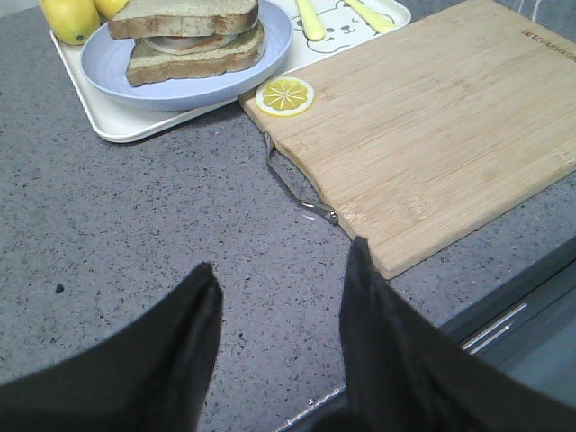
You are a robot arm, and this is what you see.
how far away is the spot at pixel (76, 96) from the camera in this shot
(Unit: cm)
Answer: 48.2
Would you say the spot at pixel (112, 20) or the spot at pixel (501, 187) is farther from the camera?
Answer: spot at pixel (112, 20)
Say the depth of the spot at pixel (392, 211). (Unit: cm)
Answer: 33.7
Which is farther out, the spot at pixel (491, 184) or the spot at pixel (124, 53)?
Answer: spot at pixel (124, 53)
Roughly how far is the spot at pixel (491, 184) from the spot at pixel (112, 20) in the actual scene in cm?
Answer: 37.1
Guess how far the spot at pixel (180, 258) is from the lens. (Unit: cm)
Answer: 34.1
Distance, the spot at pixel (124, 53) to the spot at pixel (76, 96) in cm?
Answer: 7.3
